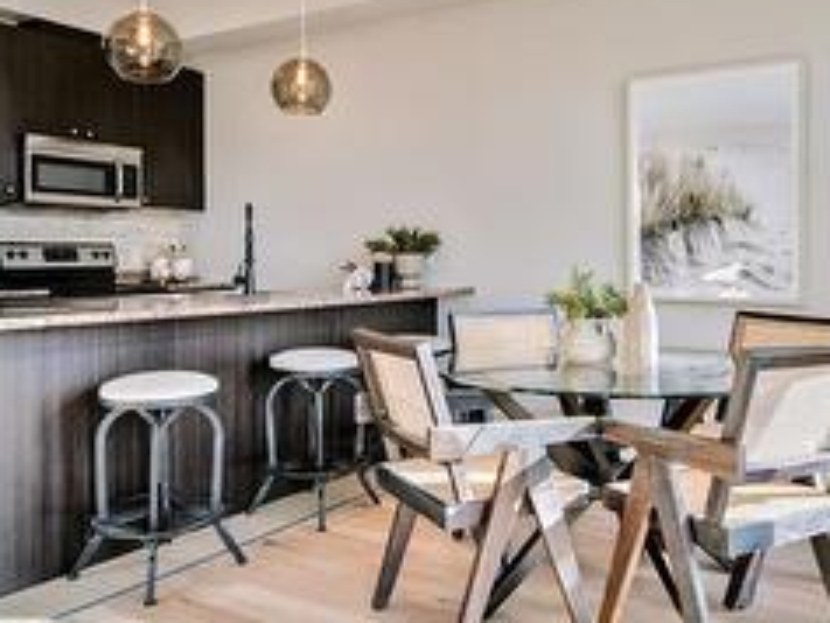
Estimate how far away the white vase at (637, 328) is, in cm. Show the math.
Edge pixels: (642, 282), (637, 374)
Real span ≈ 33.1 cm
Apparent span = √((642 - 637)² + (374 - 282)²) = 92 px
Focal length ≈ 840 px
Depth = focal length × real span / apparent span = 840 × 33.1 / 92 = 302.2 cm
